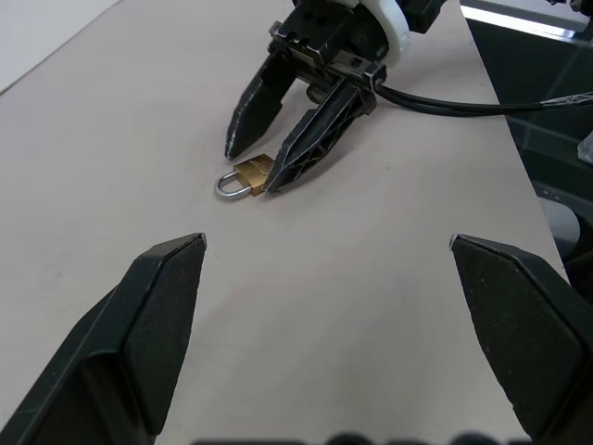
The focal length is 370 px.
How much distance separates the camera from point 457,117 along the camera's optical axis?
279 mm

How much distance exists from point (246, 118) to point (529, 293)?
7.51 inches

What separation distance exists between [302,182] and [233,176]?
1.69 inches

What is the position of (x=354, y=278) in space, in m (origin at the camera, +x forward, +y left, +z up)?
(0.187, -0.029, -0.028)

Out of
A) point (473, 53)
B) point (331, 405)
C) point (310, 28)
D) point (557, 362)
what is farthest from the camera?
point (473, 53)

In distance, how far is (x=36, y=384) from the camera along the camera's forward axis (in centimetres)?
5.3

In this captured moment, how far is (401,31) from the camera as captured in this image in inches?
7.89

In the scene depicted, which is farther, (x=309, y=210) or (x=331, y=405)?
(x=309, y=210)

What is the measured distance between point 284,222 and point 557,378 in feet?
0.522

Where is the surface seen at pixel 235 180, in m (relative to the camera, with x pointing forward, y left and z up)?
(0.228, 0.038, 0.027)

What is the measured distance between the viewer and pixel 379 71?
7.38 inches

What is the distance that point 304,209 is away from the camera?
217 mm

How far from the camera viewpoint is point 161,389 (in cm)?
7.0

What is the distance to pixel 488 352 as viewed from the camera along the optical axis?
0.085 m

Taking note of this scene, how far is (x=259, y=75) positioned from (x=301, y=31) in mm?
36

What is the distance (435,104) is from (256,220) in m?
0.164

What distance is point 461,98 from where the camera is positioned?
291mm

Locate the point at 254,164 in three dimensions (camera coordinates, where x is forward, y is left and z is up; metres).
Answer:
(0.228, 0.026, 0.037)

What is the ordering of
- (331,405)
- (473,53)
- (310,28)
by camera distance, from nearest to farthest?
(331,405), (310,28), (473,53)

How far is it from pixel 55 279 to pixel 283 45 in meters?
0.175

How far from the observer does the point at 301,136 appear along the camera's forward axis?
0.660 ft

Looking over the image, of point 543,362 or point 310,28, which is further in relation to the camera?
point 310,28

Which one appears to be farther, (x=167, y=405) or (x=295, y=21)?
(x=295, y=21)
